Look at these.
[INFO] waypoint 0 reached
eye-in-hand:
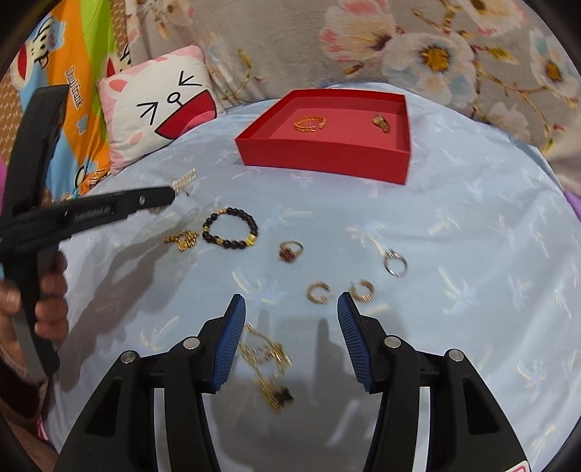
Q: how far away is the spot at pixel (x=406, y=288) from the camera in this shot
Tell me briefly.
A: 6.3 inches, roughly.
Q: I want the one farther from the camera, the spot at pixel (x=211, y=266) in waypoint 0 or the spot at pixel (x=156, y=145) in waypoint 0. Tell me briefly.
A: Looks like the spot at pixel (x=156, y=145) in waypoint 0.
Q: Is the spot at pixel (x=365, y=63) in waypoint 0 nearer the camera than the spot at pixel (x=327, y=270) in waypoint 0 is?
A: No.
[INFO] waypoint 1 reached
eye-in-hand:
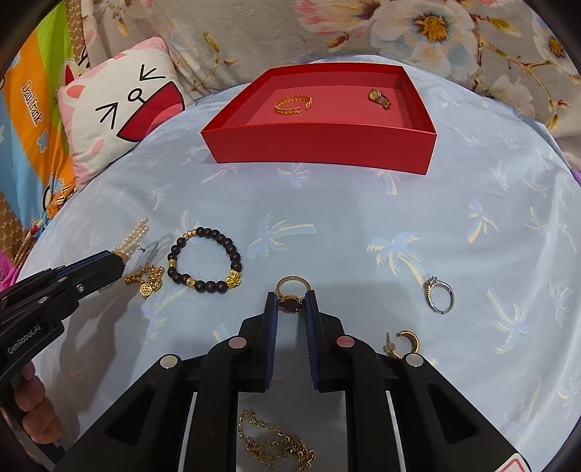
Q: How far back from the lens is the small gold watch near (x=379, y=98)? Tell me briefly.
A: Somewhere near 10.5 inches.
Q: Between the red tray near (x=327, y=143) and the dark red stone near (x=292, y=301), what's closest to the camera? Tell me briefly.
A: the dark red stone
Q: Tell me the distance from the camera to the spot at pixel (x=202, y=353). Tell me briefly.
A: Somewhere near 4.6 inches.
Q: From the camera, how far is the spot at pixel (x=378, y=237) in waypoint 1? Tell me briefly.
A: 5.9 inches from the camera.
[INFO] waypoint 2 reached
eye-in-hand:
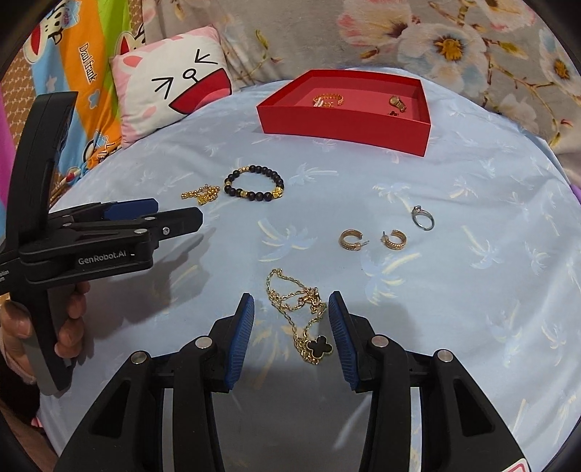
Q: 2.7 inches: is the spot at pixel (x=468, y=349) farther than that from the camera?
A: Yes.
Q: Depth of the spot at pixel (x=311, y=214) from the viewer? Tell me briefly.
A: Depth: 7.3 inches.
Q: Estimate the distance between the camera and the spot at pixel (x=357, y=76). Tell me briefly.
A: Maybe 14.4 inches.
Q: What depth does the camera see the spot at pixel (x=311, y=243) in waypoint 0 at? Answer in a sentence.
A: The depth is 8.1 inches.
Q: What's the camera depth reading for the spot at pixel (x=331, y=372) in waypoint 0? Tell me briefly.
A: 5.0 inches, roughly.
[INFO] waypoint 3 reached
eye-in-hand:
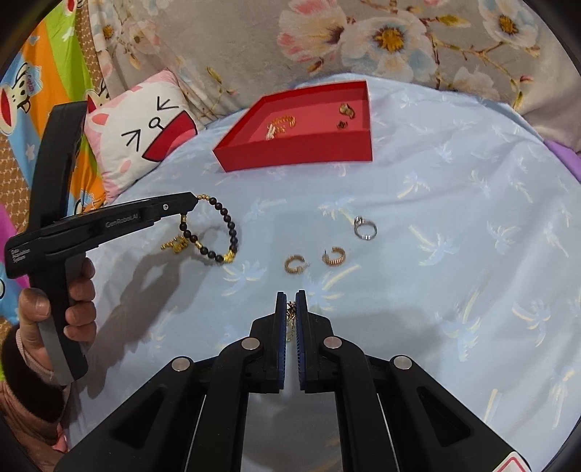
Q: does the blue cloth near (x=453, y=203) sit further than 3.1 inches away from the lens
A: Yes.
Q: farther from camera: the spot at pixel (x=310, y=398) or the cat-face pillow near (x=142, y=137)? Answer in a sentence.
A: The cat-face pillow near (x=142, y=137) is more distant.
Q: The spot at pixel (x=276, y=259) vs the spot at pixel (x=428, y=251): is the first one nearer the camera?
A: No.
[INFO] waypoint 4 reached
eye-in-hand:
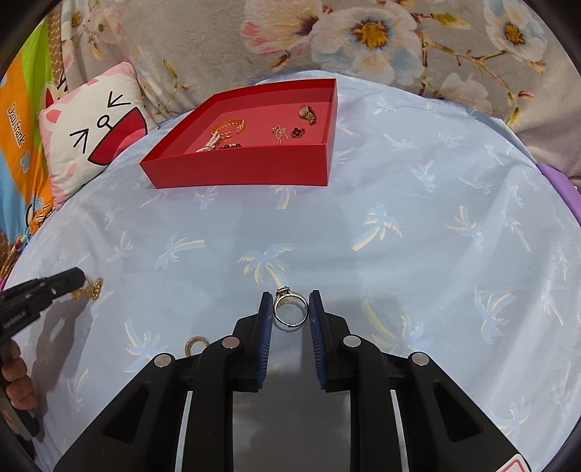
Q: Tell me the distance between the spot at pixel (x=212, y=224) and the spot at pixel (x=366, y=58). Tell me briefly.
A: Roughly 16.4 inches.
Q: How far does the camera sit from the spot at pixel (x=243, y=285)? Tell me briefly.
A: About 6.0 inches from the camera.
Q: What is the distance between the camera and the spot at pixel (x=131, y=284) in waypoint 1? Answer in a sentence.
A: That's 6.1 inches.
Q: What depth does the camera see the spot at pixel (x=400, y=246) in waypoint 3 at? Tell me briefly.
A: 6.8 inches, roughly.
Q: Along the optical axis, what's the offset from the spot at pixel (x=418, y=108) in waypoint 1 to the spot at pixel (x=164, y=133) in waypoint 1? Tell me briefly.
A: Around 7.6 inches deeper.
